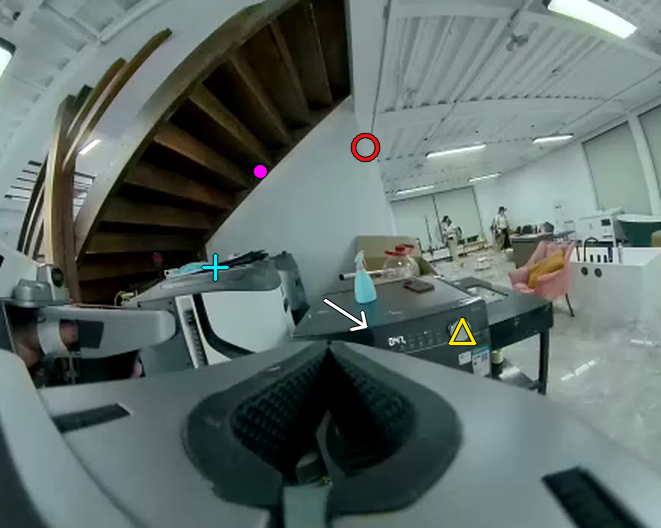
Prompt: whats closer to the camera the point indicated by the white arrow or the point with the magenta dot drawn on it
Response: The point indicated by the white arrow

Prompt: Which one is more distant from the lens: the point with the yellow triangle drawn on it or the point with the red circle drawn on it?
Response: The point with the red circle drawn on it

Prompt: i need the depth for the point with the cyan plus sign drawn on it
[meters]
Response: 0.95 m

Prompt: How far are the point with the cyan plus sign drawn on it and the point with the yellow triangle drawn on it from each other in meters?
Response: 0.97 m

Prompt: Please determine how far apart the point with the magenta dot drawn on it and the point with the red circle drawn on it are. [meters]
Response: 1.12 m

